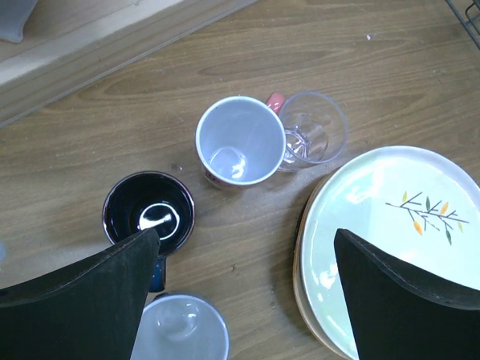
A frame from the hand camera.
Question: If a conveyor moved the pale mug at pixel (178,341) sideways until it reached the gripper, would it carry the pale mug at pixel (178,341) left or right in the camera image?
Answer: right

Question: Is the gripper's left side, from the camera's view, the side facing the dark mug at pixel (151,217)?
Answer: yes

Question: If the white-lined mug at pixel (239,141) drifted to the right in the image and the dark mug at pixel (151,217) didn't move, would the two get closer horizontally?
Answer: no

